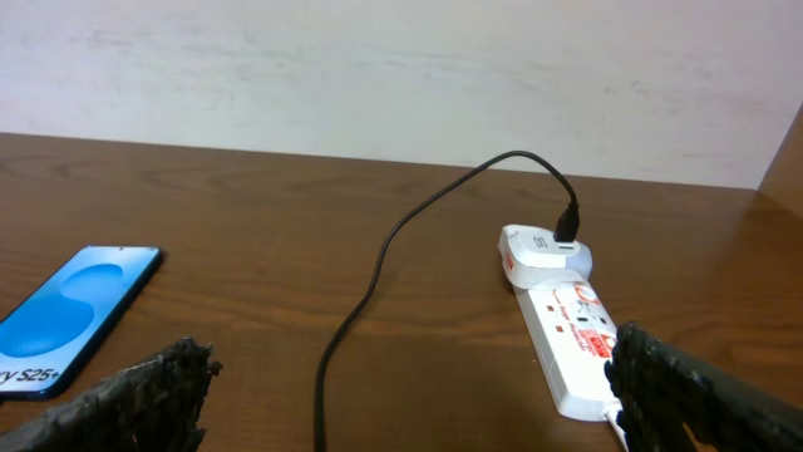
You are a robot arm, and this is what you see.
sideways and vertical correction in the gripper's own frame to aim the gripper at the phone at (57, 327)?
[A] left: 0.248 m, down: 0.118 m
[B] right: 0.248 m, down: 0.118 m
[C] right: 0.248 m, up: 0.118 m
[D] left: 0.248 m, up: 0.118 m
[A] left: 0.248 m, down: 0.118 m
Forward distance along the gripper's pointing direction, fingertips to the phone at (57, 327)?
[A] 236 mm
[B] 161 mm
[B] 161 mm
